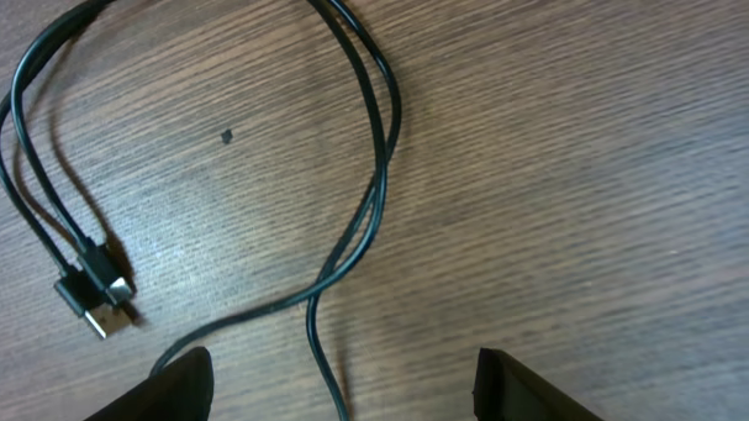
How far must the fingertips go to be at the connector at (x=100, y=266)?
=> I'd put it at 4.5 inches.
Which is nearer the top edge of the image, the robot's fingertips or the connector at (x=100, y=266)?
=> The connector at (x=100, y=266) is closer to the top edge than the robot's fingertips.
